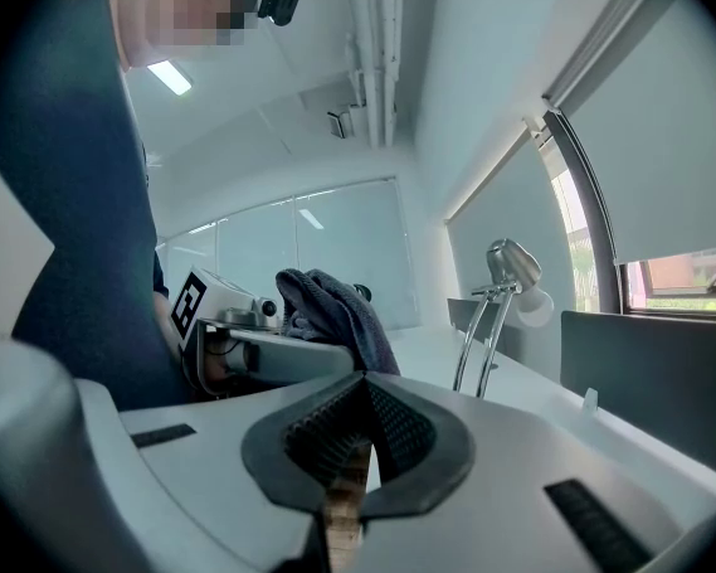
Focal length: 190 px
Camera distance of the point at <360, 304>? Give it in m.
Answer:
0.12
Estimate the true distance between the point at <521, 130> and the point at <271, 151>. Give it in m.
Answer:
2.57
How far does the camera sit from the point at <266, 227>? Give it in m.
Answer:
2.01
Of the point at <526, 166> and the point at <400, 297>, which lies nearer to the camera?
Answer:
point at <526, 166>
